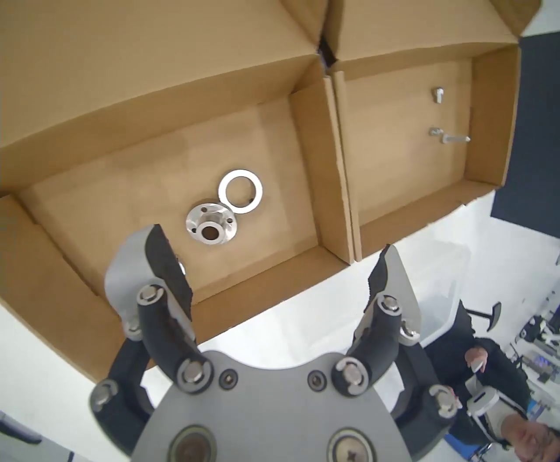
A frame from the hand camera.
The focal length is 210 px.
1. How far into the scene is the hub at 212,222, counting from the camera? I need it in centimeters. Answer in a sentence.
The distance from the camera to the hub at 212,222 is 21.9 cm.
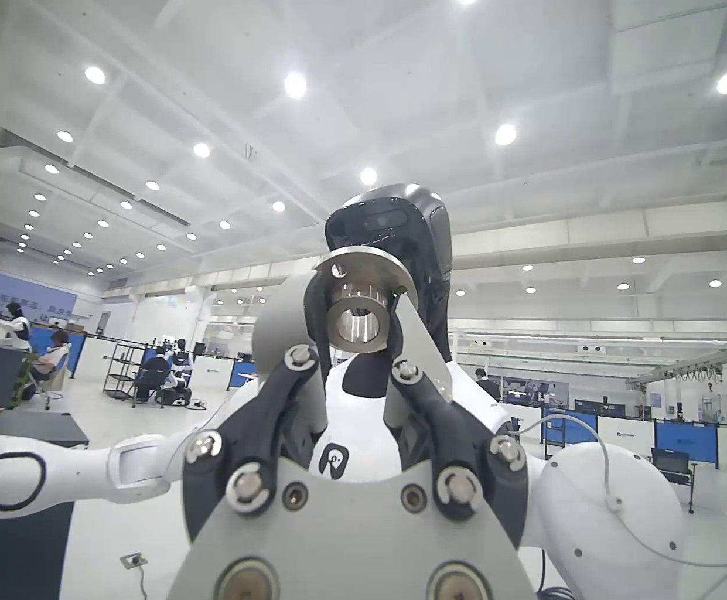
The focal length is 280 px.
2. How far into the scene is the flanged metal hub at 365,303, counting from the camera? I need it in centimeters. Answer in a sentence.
The distance from the camera to the flanged metal hub at 365,303 is 12.6 cm.
